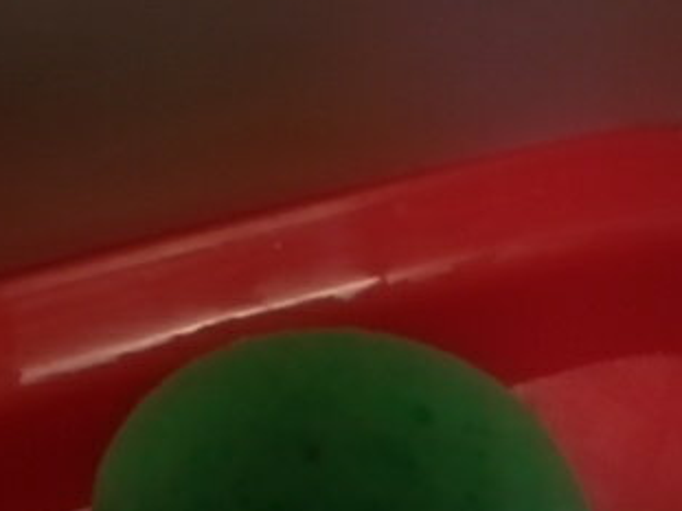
I need the actual distance from the spot at pixel x=104, y=270 to the spot at pixel x=582, y=428, not the on-screen one.
A. 34 mm B. 52 mm C. 80 mm
Answer:
B.
Not the pixel distance, the real one: how far is the spot at pixel x=604, y=200 from the spot at pixel x=553, y=108?
Answer:
11 mm
Let me know the depth of the spot at pixel x=590, y=430.
A. 123 mm B. 77 mm C. 196 mm
Answer:
B.
Camera-to-spot at pixel x=582, y=428 range?
A. 77 mm B. 163 mm C. 36 mm
Answer:
A.
is the spot at pixel x=604, y=200 further away than 200 mm from cam
A. Yes B. No
Answer:
B.
The spot at pixel x=553, y=108 — depth?
A. 225 mm B. 41 mm C. 127 mm D. 72 mm
Answer:
D.
